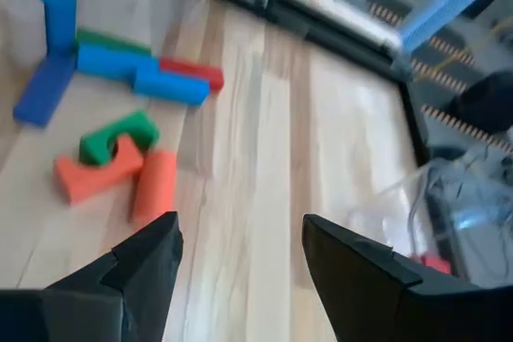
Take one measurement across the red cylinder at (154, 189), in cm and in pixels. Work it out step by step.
Physical size ≈ 3.1 cm
Endpoints: (136, 188), (174, 191)
Size in the image = √((174 - 136)² + (191 - 188)²) = 38 px
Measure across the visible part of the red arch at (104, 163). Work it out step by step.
Physical size ≈ 6.4 cm
Endpoints: (60, 183), (138, 149)
Size in the image = √((138 - 60)² + (183 - 149)²) = 85 px
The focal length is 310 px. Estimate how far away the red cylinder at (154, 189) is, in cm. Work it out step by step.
Distance from the camera = focal length × physical size / size in the image = 310 × 3.1 / 38 = 25.3 cm
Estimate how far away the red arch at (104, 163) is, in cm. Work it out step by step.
Distance from the camera = focal length × physical size / size in the image = 310 × 6.4 / 85 = 23.3 cm
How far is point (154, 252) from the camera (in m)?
0.075
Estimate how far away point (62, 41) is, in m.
0.279
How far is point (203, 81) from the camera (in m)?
0.330
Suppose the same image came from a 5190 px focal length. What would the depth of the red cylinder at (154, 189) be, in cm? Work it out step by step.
Distance from the camera = focal length × physical size / size in the image = 5190 × 3.1 / 38 = 423.4 cm
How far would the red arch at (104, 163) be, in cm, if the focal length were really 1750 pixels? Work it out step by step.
Distance from the camera = focal length × physical size / size in the image = 1750 × 6.4 / 85 = 131.8 cm
